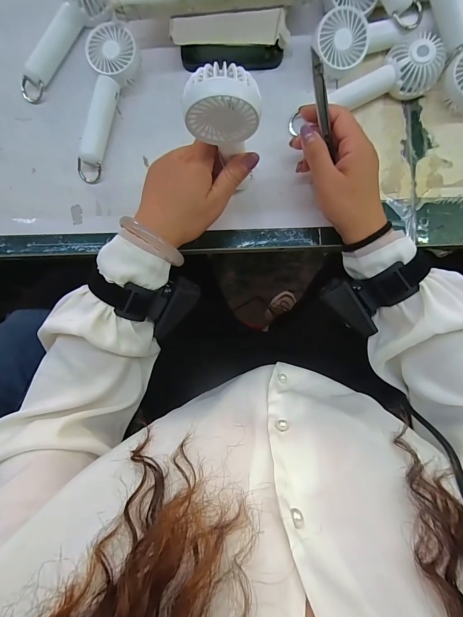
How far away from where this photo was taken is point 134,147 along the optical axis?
1.179 feet

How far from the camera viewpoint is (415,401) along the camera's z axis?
1.080 feet

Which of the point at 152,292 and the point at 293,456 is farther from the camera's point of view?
the point at 152,292

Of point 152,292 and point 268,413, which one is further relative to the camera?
point 152,292

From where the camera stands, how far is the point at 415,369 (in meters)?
0.306

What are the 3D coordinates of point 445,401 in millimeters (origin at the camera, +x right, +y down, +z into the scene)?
(204, 88, 285)

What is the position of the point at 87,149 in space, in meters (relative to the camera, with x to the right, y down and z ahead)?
(-0.162, -0.178, 0.336)

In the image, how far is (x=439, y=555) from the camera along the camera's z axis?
0.164 meters

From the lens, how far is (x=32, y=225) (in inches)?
14.09

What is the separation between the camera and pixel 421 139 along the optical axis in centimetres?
33.6

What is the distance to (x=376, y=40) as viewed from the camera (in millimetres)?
316

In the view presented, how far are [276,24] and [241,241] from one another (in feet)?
0.743

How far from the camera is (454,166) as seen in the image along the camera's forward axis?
0.333 meters

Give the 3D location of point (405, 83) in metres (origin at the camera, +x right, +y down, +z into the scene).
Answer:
(0.185, -0.239, 0.317)

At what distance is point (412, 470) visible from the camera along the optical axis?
19.6 cm

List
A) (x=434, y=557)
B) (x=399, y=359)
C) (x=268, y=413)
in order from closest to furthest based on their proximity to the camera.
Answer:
(x=434, y=557)
(x=268, y=413)
(x=399, y=359)

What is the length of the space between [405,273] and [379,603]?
0.244m

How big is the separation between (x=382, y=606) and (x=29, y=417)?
0.911 ft

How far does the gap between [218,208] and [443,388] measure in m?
0.276

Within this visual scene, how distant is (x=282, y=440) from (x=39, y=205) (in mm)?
376

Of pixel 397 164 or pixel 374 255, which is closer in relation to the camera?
pixel 374 255

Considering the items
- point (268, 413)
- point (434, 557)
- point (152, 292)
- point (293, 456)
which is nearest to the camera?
point (434, 557)

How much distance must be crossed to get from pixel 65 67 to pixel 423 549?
55.6 cm
